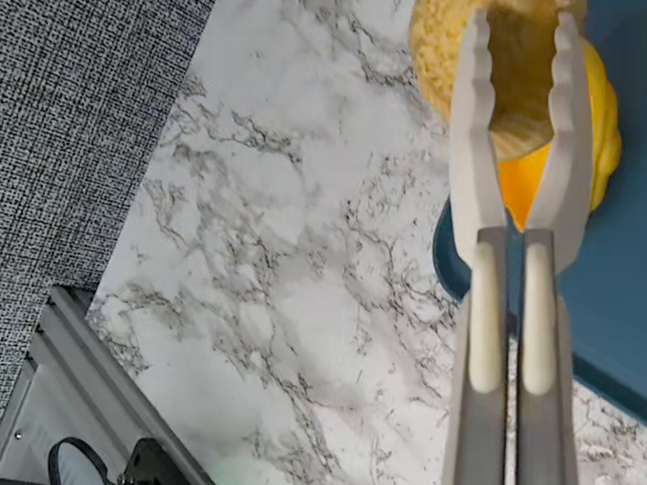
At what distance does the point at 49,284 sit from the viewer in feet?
2.446

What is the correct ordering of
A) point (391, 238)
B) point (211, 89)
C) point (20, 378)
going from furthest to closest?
point (20, 378), point (211, 89), point (391, 238)

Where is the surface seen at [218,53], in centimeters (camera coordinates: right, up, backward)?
(-8.1, 15.1, -62.2)

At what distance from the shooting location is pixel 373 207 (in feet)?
1.494

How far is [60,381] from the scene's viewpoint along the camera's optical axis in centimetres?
69.9

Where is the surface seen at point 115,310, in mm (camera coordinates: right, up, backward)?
(-180, -62, -661)

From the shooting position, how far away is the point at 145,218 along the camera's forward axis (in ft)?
2.146

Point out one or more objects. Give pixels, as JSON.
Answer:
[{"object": "pale crumbly round bun", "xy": [463, 3]}]

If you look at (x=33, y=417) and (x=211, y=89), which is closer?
(x=211, y=89)

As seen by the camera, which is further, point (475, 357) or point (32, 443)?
point (32, 443)

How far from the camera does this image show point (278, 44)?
56.4 centimetres

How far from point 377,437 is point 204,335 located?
20.0 centimetres

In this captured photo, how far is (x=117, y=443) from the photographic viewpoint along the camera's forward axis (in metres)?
0.614

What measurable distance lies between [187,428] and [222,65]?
0.290 metres

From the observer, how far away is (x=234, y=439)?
20.15 inches

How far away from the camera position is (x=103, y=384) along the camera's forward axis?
2.128 ft

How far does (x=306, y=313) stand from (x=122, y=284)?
24.5 cm

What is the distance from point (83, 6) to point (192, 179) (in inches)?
7.02
